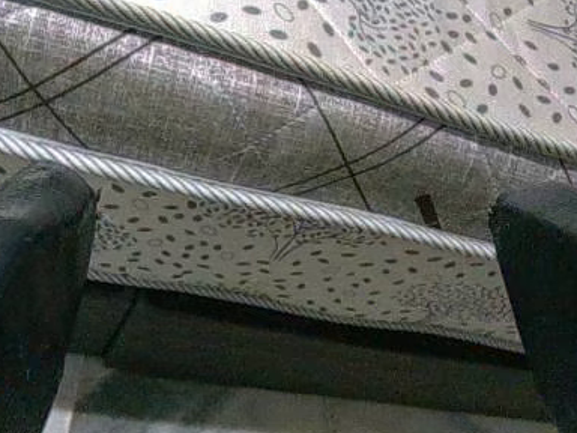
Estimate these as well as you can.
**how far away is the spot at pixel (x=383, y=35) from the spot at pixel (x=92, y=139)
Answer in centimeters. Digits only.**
16.1

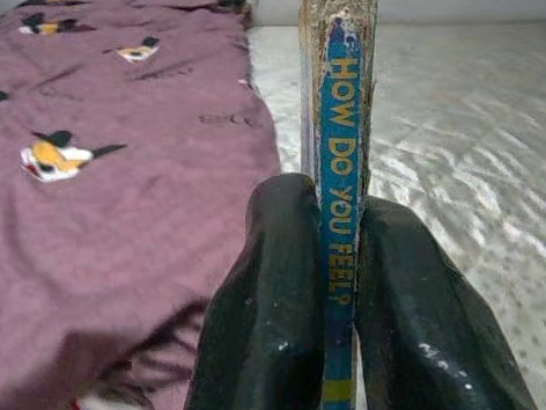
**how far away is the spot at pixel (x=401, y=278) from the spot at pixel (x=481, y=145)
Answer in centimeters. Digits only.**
70.5

